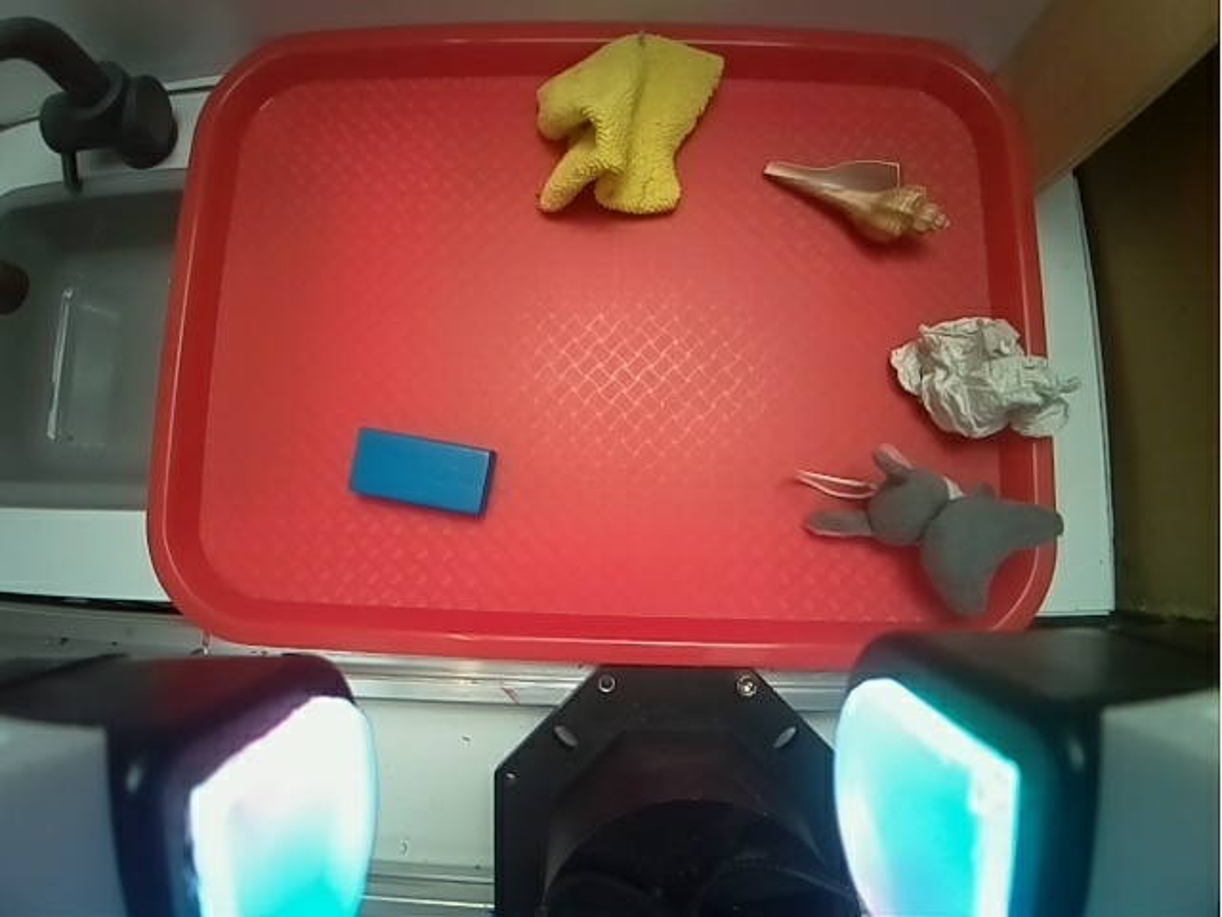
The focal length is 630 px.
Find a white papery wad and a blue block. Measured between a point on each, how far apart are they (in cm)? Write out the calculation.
White papery wad: pixel (976, 377), depth ≈ 28.0 cm
Blue block: pixel (424, 470), depth ≈ 30.2 cm
Gap in the image plane ≈ 26.0 cm
Depth gap = 30.2 − 28.0 = 2.2 cm
Straight-line distance = √(gap in the image plane² + depth gap²) = √(26.0² + 2.2²) = 26.1 cm
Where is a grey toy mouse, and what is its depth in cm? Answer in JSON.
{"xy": [938, 524], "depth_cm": 27.2}
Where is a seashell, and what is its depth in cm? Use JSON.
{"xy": [865, 199], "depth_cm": 30.7}
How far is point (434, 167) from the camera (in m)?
0.327
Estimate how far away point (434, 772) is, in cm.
30.9
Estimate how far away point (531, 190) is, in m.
0.324
